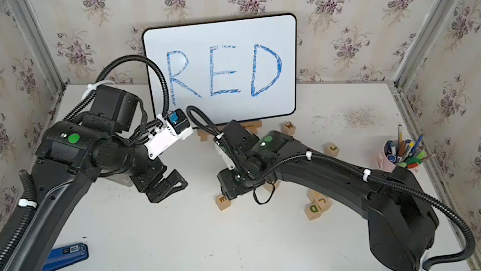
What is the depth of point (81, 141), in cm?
46.7
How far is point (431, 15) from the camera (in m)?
1.070
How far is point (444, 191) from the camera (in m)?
1.022
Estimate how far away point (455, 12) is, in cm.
101.8
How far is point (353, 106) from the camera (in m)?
1.183
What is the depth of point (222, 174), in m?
0.794
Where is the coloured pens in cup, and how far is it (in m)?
(403, 154), 0.928 m
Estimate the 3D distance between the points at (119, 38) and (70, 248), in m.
0.623
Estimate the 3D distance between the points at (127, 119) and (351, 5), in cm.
80.2
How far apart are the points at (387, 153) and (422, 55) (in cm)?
42.9
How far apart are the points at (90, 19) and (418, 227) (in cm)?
98.2
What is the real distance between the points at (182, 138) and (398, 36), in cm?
85.8
